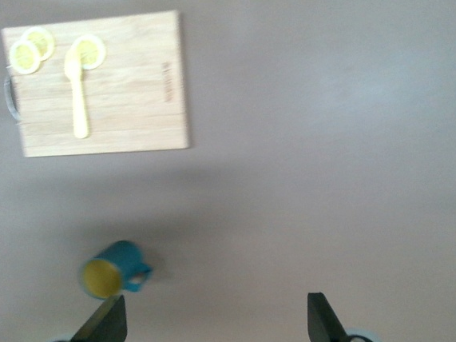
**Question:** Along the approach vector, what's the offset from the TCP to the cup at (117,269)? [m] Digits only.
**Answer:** 0.36

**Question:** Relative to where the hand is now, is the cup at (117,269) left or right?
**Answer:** left

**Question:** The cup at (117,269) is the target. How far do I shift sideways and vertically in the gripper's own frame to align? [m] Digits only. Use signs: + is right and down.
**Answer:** -0.20, 0.13

